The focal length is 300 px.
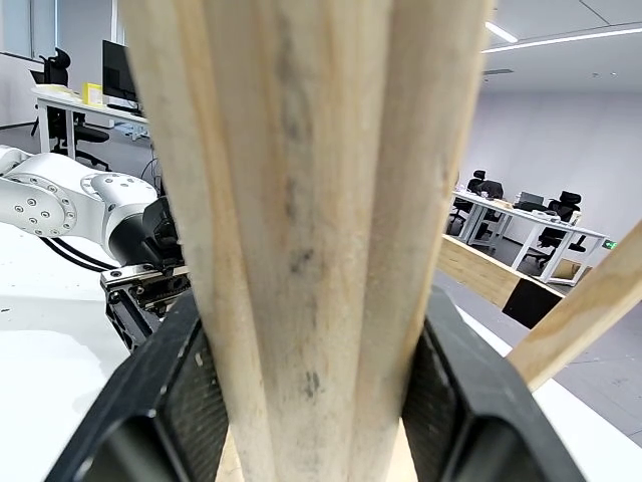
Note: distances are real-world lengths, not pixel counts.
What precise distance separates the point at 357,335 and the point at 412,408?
0.067 ft

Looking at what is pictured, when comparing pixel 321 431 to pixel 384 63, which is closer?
pixel 384 63

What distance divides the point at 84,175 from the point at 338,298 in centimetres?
33.5

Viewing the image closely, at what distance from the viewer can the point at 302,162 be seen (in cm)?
5.1

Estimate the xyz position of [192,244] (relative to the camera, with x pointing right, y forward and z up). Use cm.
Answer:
(-2.4, 5.9, 0.3)

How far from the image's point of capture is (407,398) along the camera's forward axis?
0.068 meters

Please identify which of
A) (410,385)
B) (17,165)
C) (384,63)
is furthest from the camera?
(17,165)

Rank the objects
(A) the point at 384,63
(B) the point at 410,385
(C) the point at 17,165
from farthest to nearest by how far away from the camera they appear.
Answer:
(C) the point at 17,165, (B) the point at 410,385, (A) the point at 384,63

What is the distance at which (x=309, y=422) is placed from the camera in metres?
0.070

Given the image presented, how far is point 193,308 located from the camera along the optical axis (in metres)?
0.067

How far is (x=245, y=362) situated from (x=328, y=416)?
2.3 cm

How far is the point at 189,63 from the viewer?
0.154 ft

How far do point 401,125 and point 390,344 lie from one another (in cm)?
4.1

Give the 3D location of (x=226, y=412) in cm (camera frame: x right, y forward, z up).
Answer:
(-2.2, 7.4, -3.7)

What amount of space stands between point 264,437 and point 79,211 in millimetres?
289

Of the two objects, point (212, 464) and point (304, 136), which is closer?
point (304, 136)

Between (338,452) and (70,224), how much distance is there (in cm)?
31.0

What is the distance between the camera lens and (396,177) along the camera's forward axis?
0.053 metres

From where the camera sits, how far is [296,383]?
0.066m

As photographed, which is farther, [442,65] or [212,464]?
[212,464]

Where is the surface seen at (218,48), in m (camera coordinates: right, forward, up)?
(-0.015, 0.046, 0.032)

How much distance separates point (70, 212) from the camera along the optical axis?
0.884 feet

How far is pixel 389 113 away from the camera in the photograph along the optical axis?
48mm
